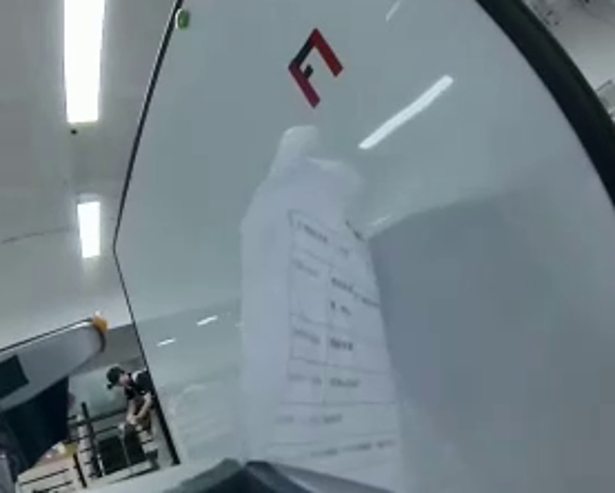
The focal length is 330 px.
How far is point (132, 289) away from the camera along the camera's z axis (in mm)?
1000

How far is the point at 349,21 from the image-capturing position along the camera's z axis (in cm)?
26.1

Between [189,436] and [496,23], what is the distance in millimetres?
984

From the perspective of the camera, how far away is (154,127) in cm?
62.1

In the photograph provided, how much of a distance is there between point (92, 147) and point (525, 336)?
3911 millimetres

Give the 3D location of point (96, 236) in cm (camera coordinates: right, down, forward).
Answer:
(-223.0, -16.2, 315.2)

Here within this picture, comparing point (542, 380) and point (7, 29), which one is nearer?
point (542, 380)

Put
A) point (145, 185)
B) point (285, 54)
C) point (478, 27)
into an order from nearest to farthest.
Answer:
point (478, 27), point (285, 54), point (145, 185)

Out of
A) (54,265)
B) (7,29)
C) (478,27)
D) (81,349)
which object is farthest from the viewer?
(54,265)

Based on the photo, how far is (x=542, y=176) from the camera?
0.182 meters

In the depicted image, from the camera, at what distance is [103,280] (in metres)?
4.471

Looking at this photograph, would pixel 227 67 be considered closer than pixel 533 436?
No

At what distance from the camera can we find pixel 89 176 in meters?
3.417

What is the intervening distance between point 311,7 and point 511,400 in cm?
35.5

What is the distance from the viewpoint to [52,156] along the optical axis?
9.496 ft

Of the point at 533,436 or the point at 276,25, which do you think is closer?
the point at 533,436

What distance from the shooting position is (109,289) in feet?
14.704

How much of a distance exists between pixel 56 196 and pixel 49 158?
2.309 feet

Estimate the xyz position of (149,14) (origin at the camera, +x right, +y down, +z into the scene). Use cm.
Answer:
(-113.0, -184.9, 220.4)

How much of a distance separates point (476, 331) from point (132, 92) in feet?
11.221

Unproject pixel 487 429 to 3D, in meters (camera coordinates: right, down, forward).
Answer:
(0.136, 0.127, 0.214)

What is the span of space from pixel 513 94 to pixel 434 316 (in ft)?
0.511

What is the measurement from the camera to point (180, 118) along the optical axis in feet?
1.719
